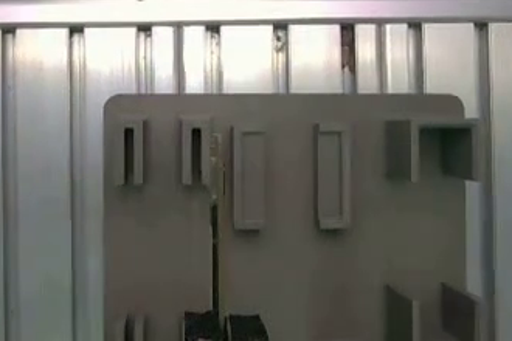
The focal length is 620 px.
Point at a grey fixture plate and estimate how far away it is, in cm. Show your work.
Position in the image: (342, 220)
Edge pixels: (106, 248), (464, 248)
Span in the image = 464 - 106 = 358 px
Physical span ≈ 20.5 cm
Depth = focal length * physical span / span in the image = 620 * 20.5 / 358 = 35.5 cm
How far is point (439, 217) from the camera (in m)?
0.352
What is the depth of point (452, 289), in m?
0.337
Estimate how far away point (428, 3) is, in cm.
36.3
